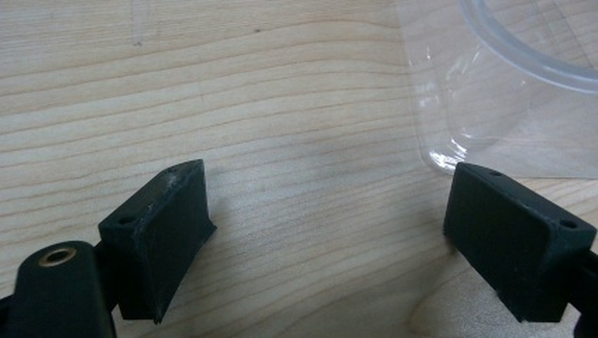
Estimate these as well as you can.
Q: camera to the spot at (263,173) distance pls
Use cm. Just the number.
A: 11.1
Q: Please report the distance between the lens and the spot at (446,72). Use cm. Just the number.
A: 13.2
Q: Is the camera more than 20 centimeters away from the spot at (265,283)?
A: No
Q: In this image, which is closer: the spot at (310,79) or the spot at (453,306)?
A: spot at (453,306)
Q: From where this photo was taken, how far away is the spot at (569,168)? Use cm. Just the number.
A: 11.4
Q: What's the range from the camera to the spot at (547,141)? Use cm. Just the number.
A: 11.8
